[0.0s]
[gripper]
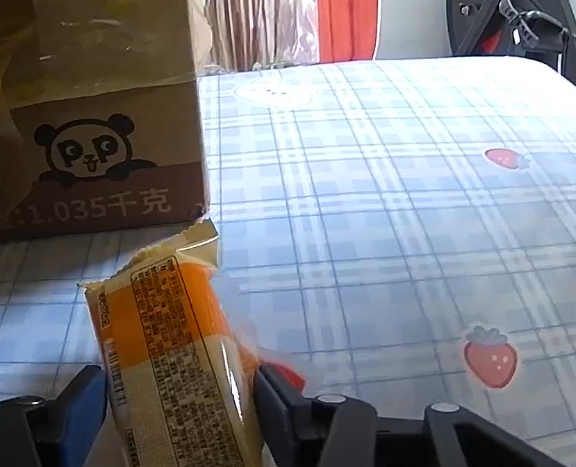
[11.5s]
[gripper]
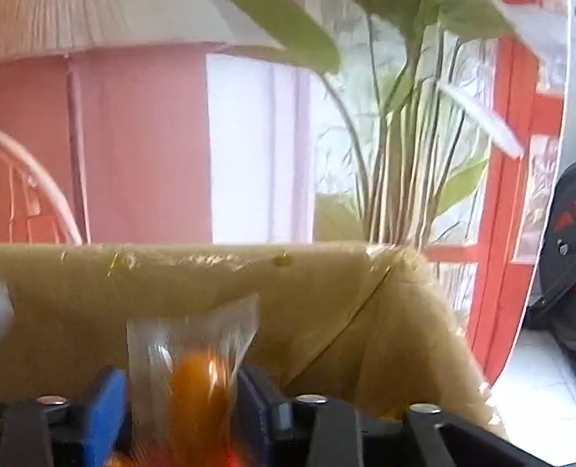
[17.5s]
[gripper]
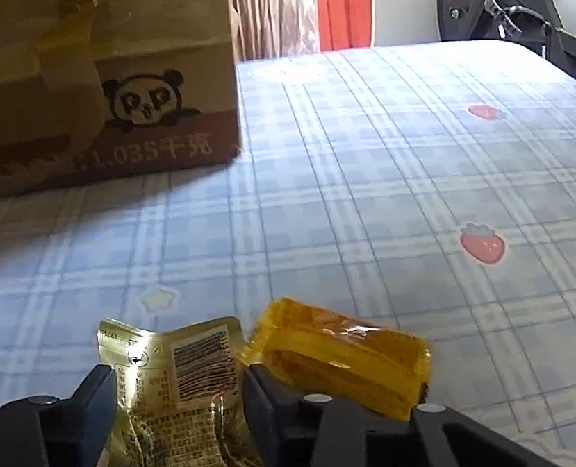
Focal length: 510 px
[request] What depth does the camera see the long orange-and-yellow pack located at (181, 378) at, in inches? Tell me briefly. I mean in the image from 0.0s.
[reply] Depth: 4.6 inches.
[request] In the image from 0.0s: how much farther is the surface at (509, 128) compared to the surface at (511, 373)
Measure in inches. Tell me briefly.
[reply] Around 6.1 inches deeper.
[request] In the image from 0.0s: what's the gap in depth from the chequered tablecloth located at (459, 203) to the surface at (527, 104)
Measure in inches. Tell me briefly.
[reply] Roughly 4.1 inches farther from the camera.
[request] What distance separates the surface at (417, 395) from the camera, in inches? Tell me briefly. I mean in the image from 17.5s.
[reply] Close to 6.6 inches.
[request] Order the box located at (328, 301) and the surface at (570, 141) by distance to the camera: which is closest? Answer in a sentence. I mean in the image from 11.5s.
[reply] The nearer one is the box located at (328, 301).
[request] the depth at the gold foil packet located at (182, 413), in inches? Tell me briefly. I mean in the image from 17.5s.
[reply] 5.6 inches or so.
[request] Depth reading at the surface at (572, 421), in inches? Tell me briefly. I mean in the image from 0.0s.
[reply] 7.0 inches from the camera.
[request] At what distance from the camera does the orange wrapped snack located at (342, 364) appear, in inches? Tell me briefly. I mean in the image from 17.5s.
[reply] Roughly 6.7 inches from the viewpoint.
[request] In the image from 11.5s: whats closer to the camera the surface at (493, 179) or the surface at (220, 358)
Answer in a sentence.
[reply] The surface at (220, 358) is nearer the lens.
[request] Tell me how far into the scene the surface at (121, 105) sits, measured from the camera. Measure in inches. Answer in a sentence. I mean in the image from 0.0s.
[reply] I'd estimate 8.5 inches.
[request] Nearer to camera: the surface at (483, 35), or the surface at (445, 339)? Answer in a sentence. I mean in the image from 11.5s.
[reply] It's the surface at (445, 339).
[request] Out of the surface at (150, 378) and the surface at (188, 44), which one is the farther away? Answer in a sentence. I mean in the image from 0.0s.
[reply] That would be the surface at (188, 44).
